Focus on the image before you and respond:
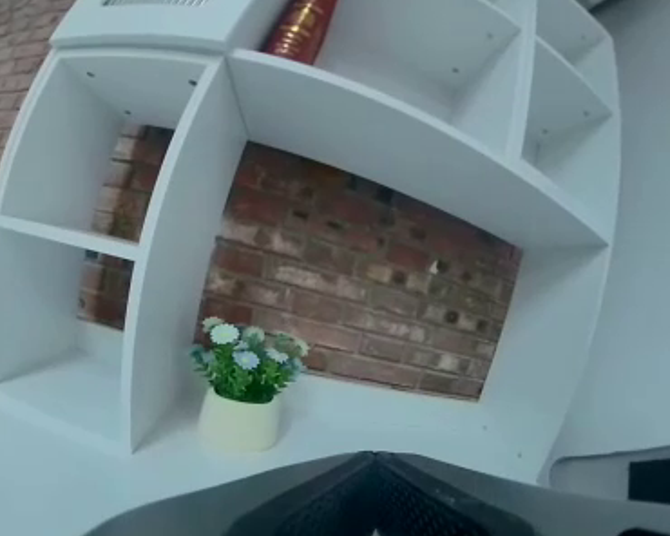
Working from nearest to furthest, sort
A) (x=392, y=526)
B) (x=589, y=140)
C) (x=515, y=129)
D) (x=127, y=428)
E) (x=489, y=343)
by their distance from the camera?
(x=392, y=526) < (x=127, y=428) < (x=515, y=129) < (x=589, y=140) < (x=489, y=343)

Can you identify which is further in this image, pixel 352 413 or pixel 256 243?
pixel 256 243

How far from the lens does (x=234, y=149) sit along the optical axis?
1.515ft

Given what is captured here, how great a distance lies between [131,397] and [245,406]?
0.496 feet

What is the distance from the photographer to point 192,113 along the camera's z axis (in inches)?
11.33

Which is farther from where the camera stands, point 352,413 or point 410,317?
point 410,317

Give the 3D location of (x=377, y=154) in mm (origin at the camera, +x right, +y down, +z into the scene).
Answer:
(68, -191, 451)

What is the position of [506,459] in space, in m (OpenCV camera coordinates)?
(0.364, 0.399, 0.421)

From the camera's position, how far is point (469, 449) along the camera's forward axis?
17.96 inches

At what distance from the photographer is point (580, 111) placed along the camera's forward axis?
17.91 inches

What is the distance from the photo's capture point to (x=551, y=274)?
0.505m

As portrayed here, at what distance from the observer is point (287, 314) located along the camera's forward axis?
0.592m

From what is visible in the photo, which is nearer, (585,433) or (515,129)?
(515,129)

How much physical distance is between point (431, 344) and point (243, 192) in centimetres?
56.7

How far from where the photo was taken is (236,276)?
1.906ft

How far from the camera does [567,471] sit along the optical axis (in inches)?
3.43

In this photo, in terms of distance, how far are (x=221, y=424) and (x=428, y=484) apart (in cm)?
36.6

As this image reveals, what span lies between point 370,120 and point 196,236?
0.975ft

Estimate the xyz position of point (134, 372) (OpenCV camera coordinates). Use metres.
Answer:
(-0.239, 0.111, 0.272)

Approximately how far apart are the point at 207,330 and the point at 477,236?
64.9 centimetres

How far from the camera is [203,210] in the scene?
40.8 centimetres

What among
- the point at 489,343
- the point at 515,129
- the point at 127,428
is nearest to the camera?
the point at 127,428

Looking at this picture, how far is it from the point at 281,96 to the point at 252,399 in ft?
1.417
